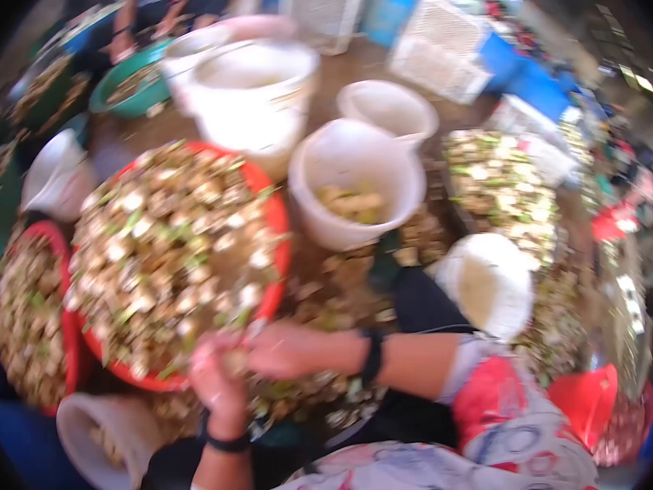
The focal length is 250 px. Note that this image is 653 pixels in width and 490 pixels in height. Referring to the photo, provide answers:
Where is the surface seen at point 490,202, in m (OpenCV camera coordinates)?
(0.505, -0.134, 0.654)

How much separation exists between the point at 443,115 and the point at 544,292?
3.718 feet

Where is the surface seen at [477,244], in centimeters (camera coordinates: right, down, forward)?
(41.4, -0.1, 60.5)

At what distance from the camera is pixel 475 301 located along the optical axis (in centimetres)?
65.9

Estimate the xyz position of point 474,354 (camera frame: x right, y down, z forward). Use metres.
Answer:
(0.164, 0.121, 0.225)

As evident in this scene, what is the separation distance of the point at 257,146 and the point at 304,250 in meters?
0.301

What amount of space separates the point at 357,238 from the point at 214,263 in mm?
316

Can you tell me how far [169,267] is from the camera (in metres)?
0.422

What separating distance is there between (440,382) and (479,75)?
1.556m

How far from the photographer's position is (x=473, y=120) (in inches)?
47.13

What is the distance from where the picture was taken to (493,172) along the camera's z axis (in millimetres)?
701

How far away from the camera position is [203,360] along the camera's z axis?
0.725 ft

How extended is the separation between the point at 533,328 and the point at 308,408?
0.874m

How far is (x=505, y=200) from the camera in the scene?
0.651 meters

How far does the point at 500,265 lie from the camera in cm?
59.5

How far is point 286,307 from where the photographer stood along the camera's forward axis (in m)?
0.622

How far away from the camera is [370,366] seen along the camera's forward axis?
0.807 ft
